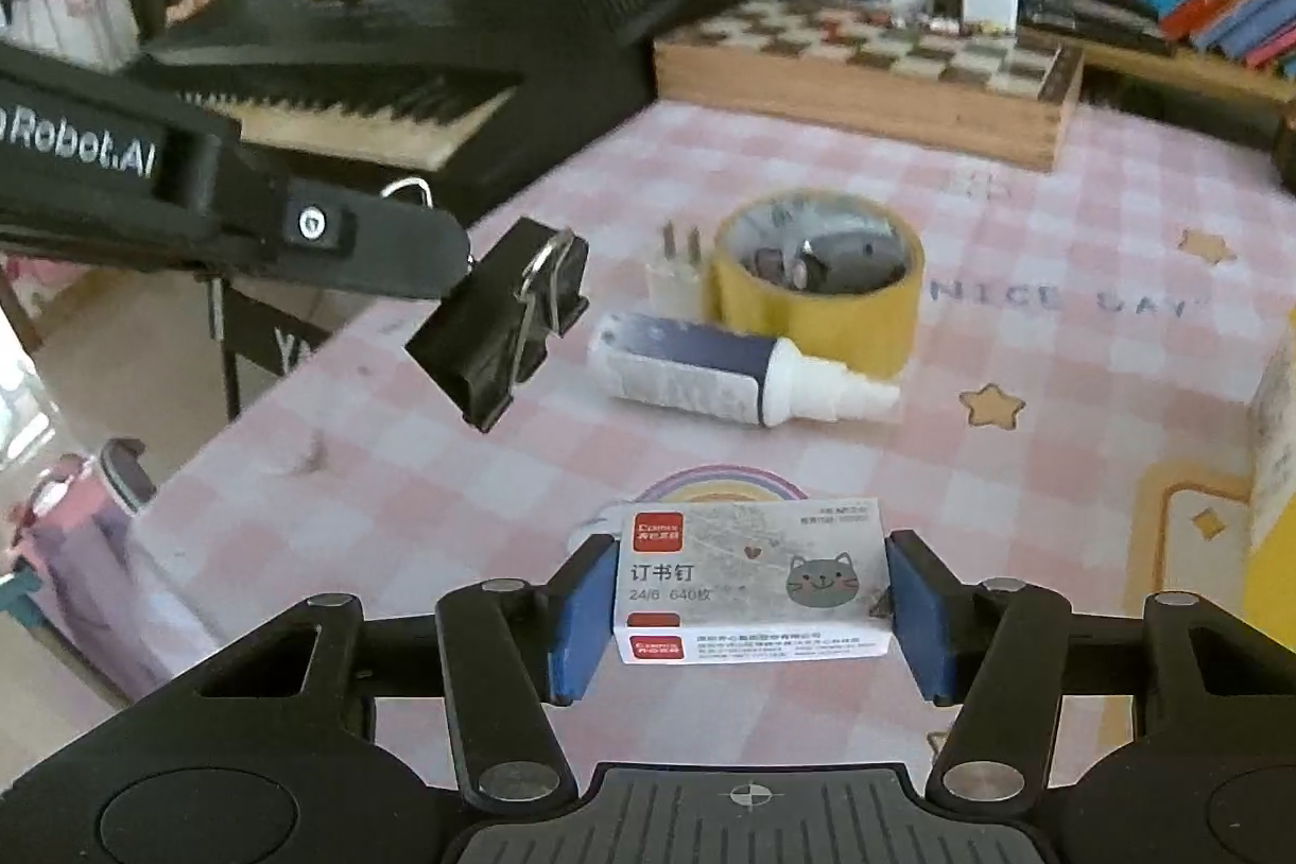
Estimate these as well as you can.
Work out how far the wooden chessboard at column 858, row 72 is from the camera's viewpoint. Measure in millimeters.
476 millimeters
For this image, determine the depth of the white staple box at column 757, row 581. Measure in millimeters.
133 millimeters
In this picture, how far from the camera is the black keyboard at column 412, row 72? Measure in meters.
0.598 meters
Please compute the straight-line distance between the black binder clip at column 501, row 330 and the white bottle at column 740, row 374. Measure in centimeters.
13.0 centimeters
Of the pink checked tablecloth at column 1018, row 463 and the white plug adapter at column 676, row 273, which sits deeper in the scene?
The white plug adapter
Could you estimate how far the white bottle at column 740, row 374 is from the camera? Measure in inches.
11.0 inches
